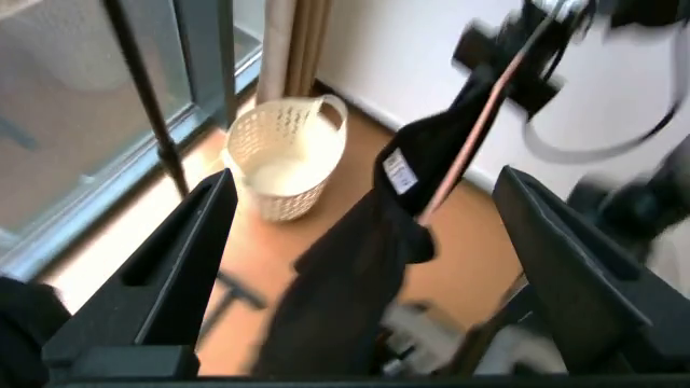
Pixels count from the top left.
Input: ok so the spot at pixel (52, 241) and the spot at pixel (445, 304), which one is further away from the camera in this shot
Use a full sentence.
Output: Checking the spot at pixel (52, 241) against the spot at pixel (445, 304), the farther from the camera turns out to be the spot at pixel (445, 304).
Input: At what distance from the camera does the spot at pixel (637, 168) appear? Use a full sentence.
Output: The distance from the camera to the spot at pixel (637, 168) comes out to 122 cm.
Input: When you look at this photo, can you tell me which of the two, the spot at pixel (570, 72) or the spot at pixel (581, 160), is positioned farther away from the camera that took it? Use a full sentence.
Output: Ranking the spot at pixel (570, 72) and the spot at pixel (581, 160) by depth, the farther comes out as the spot at pixel (581, 160).
